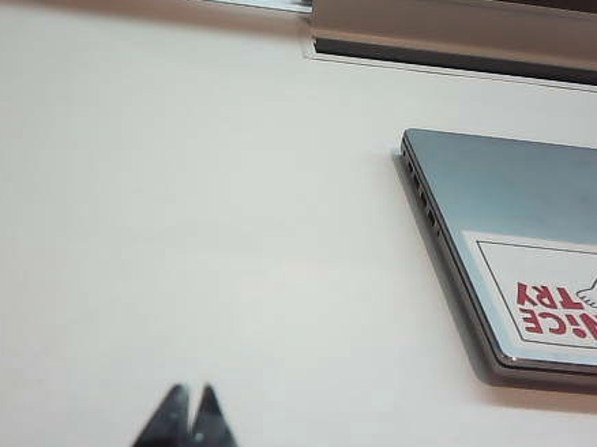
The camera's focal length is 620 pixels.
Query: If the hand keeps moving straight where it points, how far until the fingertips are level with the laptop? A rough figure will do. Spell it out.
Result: Two hundred fifty-three millimetres
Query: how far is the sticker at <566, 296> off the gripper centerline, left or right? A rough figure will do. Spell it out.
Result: Right one hundred seventy-seven millimetres
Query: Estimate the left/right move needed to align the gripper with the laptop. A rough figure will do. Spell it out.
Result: Right one hundred ninety-five millimetres
